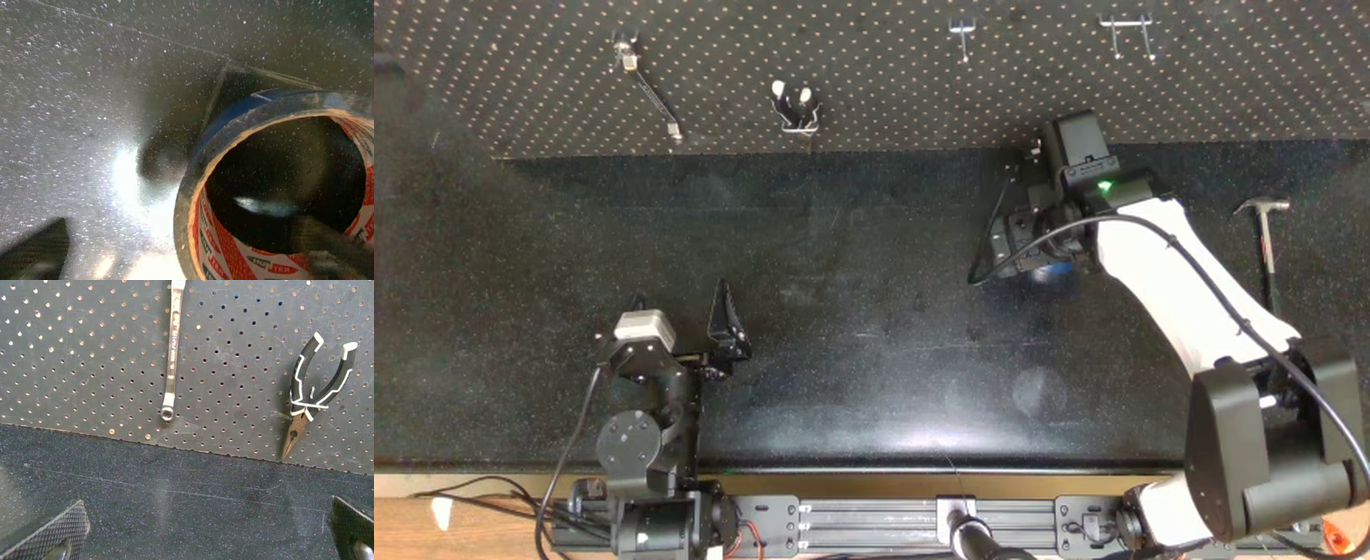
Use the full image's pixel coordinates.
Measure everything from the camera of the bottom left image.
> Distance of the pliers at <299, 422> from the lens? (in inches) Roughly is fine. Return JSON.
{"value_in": 12}
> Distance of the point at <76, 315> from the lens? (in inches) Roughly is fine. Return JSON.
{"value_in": 12}
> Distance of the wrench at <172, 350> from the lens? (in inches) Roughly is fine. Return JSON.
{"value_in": 12}
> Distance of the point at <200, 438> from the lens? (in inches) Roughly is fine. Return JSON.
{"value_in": 14}
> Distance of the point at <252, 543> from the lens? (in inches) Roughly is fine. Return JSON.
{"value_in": 10}
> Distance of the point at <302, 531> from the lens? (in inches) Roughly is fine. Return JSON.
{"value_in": 10}
